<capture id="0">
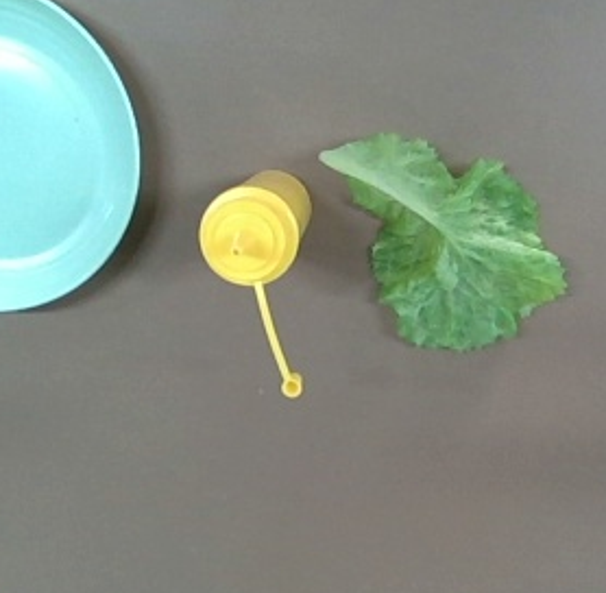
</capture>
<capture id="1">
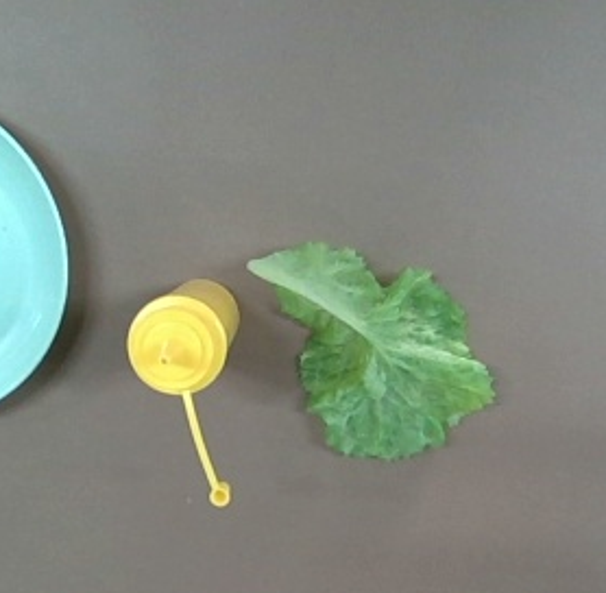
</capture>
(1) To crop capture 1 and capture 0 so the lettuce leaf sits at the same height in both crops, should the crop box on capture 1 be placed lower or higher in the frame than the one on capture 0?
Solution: Lower.
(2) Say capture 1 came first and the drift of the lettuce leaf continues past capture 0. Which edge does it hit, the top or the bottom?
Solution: The top.
